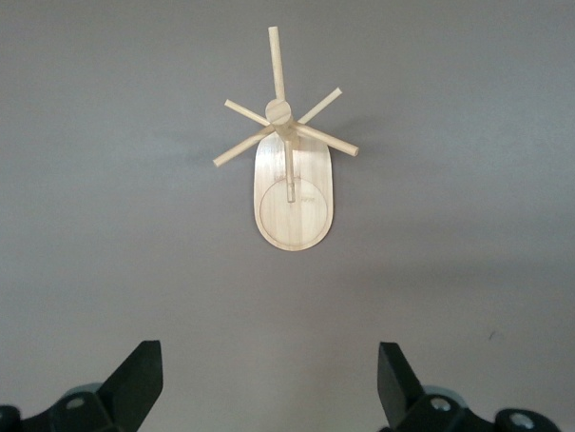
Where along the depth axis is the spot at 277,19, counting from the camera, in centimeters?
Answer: Roughly 62.8 cm
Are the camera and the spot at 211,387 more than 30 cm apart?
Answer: Yes
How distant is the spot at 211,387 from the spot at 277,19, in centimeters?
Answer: Roughly 67.6 cm
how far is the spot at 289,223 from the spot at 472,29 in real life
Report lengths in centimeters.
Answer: Roughly 44.5 cm
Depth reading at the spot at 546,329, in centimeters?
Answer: Roughly 64.4 cm
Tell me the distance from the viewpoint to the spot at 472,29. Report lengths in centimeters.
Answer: Roughly 60.9 cm
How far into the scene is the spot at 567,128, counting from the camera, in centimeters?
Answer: Roughly 61.3 cm
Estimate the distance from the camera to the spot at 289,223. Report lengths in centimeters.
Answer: Roughly 64.7 cm
